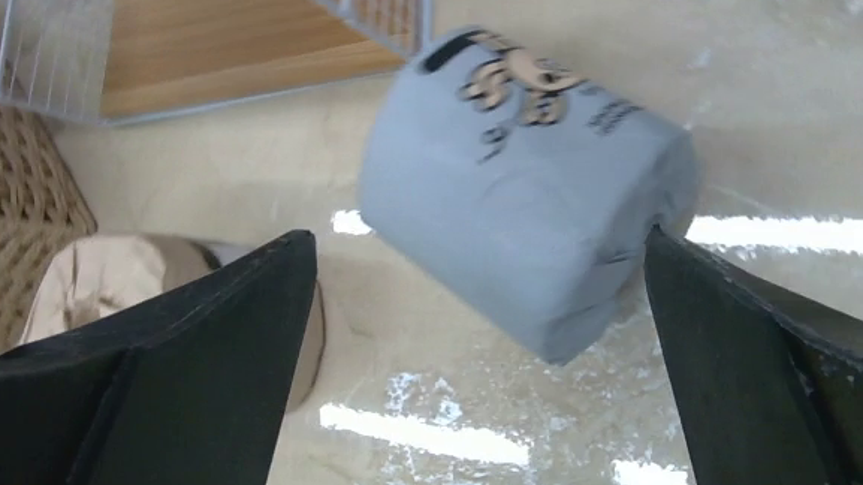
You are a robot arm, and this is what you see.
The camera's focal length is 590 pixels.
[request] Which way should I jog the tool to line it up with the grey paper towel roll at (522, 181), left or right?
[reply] Right
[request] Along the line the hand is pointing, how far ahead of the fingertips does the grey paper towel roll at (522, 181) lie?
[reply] 2.1 in
